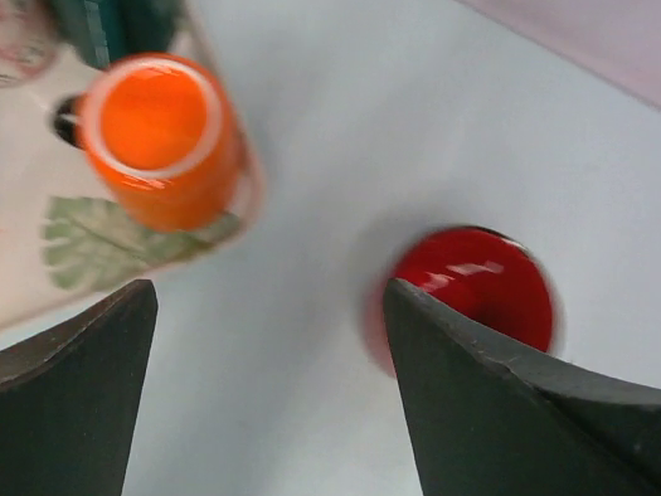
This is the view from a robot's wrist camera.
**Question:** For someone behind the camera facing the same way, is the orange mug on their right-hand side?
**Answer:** no

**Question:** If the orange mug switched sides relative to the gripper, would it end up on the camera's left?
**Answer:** no

